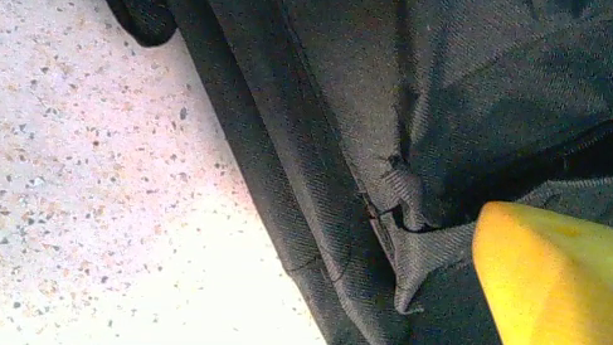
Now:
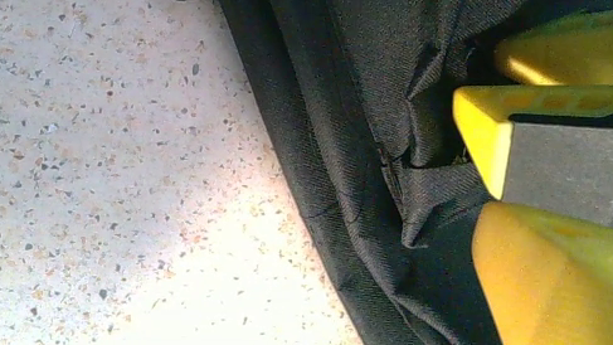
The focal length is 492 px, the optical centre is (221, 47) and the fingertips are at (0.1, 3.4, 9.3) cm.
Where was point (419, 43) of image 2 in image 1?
[398, 84]
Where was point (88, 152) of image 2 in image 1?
[76, 205]
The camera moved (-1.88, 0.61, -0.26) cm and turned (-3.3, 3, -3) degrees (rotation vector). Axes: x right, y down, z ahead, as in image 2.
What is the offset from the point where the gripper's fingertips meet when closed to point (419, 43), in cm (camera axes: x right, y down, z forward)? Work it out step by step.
Same point in image 1: (398, 84)
Lens distortion: small
With the camera's turn undone = (398, 84) rotated by (3.3, -3, 3) degrees = (368, 64)
Shift in x = 368 − 419 = -51 px
Pixels from centre = 368 − 221 = 147 px
Depth = (focal length × move right − pixels from centre × move ahead) ÷ shift = (492 × (-1.88) − 147 × (-0.26)) ÷ (-51) = (-924.96 − (-38.22)) ÷ (-51) = -886.74 ÷ (-51) = 17.4 cm
Right of the camera = (x − centre x) × depth ÷ focal length = (419 − 221) × 17.4 ÷ 492 = 7.0 cm
Down from the camera = (y − centre y) × depth ÷ focal length = (43 − 47) × 17.4 ÷ 492 = -0.1 cm
From the fingertips = (right, down, depth) − fingertips = (7.0, -0.1, 17.4) − (0.1, 3.4, 9.3) = (6.9, -3.5, 8.1) cm
Between the fingers? no
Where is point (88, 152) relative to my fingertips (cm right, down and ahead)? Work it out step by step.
Same point in image 1: (76, 205)
Lens distortion: small
With the camera's turn undone = (76, 205) rotated by (3.3, -3, 3) degrees = (43, 168)
Shift in x = 43 − 88 = -45 px
Pixels from centre = 43 − 221 = -178 px
Depth = (focal length × move right − pixels from centre × move ahead) ÷ shift = (492 × (-1.88) − (-178) × (-0.26)) ÷ (-45) = (-924.96 − 46.28) ÷ (-45) = -971.24 ÷ (-45) = 21.6 cm
Right of the camera = (x − centre x) × depth ÷ focal length = (88 − 221) × 21.6 ÷ 492 = -5.8 cm
Down from the camera = (y − centre y) × depth ÷ focal length = (152 − 47) × 21.6 ÷ 492 = 4.6 cm
From the fingertips = (right, down, depth) − fingertips = (-5.8, 4.6, 21.6) − (0.1, 3.4, 9.3) = (-5.9, 1.2, 12.3) cm
Between the fingers? no
